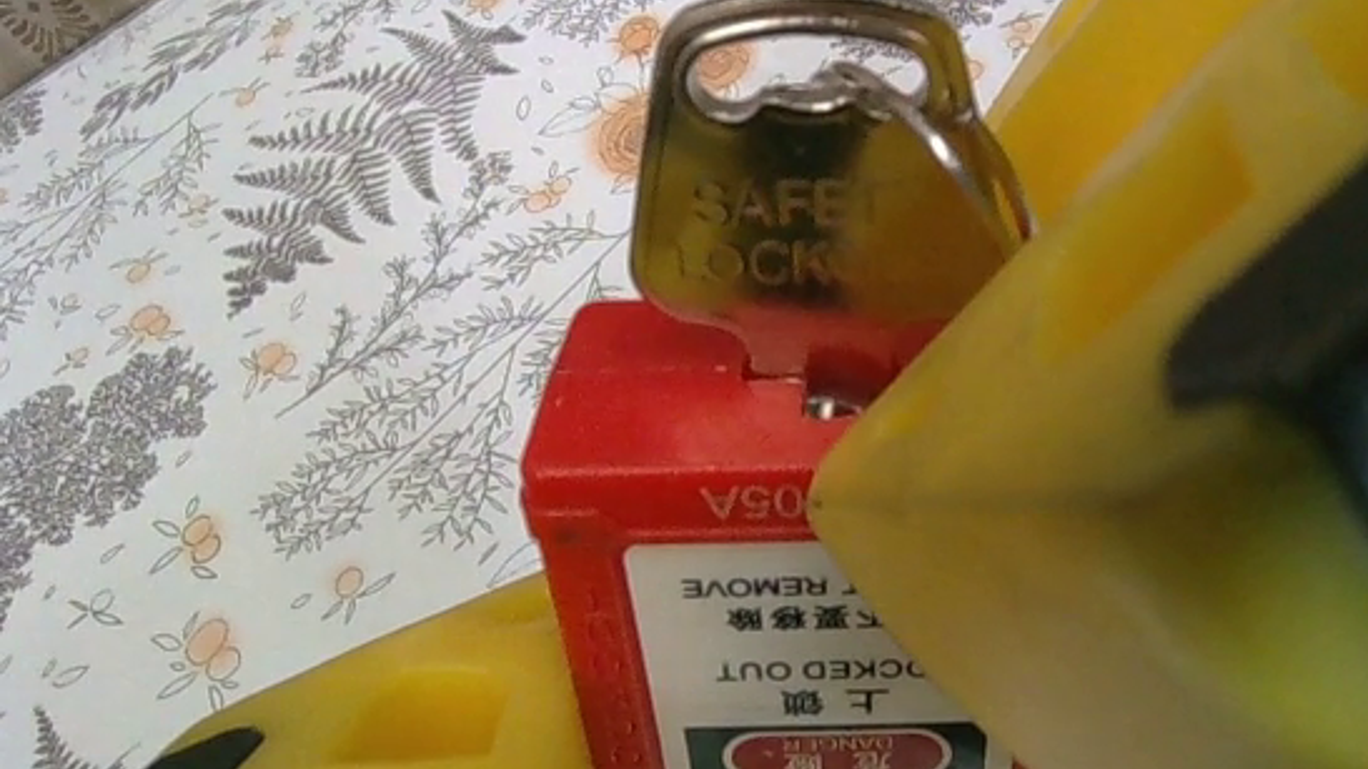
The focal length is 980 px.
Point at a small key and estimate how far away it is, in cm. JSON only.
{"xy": [820, 216], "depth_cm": 6.0}
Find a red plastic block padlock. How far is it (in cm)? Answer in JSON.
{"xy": [760, 717], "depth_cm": 6.9}
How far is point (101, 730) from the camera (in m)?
0.272
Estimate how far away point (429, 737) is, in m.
0.074
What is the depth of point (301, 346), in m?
0.337
